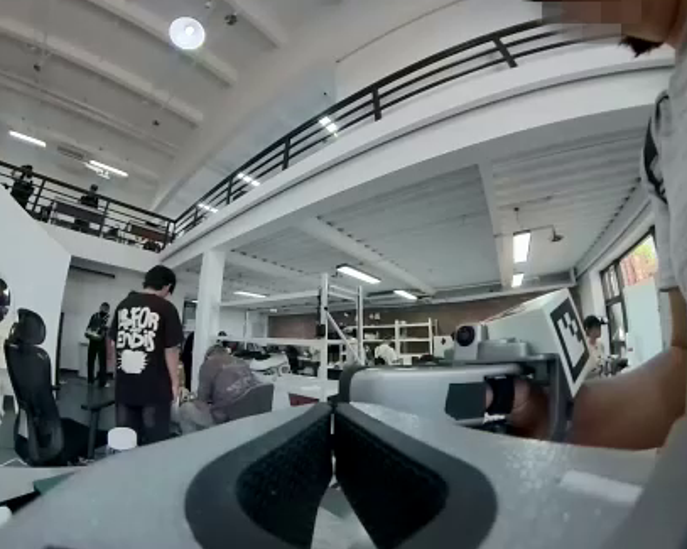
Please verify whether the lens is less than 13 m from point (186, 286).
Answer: yes
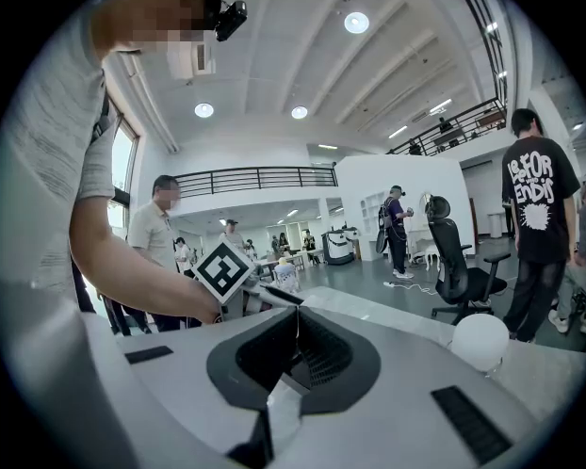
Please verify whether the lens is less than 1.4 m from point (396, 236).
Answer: no
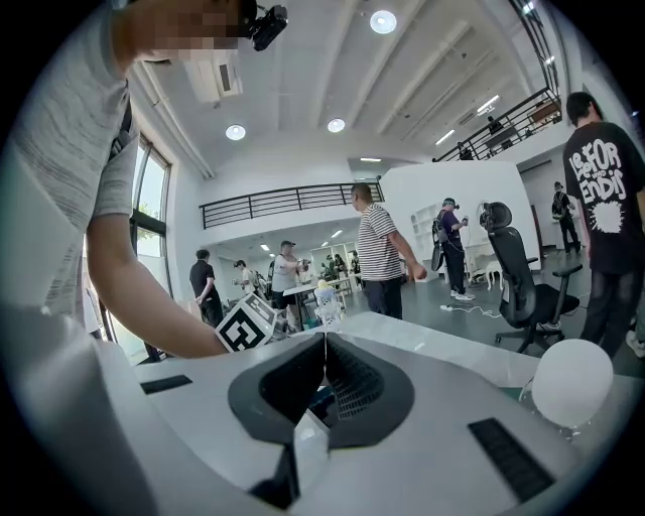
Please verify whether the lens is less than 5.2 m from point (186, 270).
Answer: yes
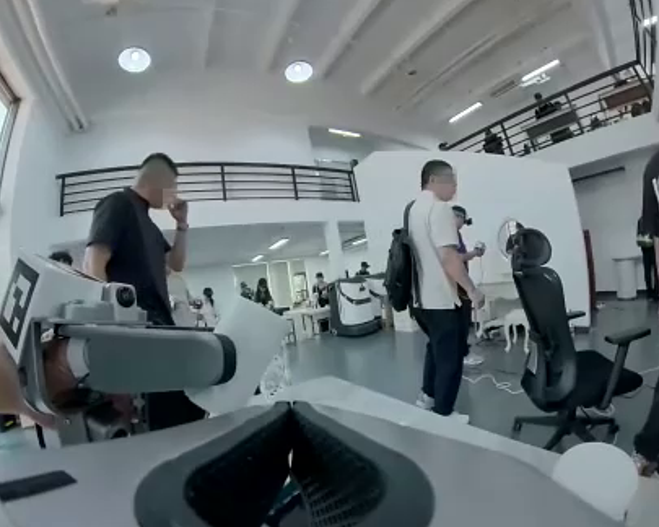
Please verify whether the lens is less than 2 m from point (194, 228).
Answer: no
